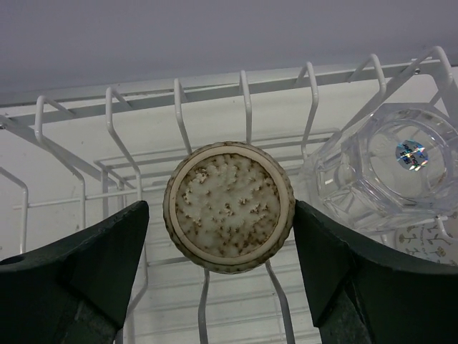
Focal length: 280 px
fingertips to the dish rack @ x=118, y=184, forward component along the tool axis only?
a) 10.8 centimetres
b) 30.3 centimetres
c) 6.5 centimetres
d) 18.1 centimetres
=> d)
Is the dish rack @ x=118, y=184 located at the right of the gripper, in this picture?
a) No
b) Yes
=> a)
